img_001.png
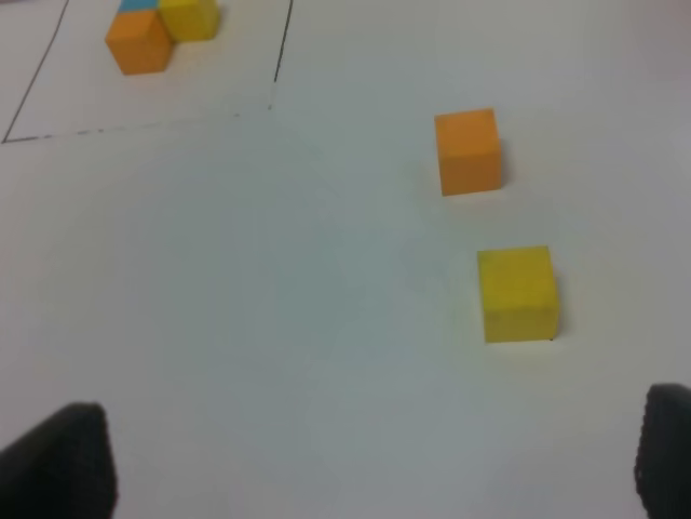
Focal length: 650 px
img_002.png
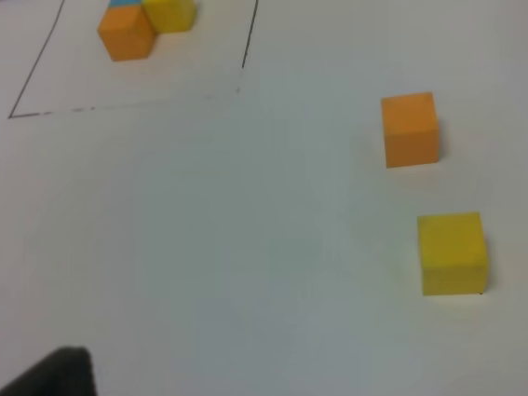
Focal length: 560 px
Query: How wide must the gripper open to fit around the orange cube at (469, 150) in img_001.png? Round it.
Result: About 4 cm.
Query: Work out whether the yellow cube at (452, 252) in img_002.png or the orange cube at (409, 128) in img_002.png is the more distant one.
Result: Looks like the orange cube.
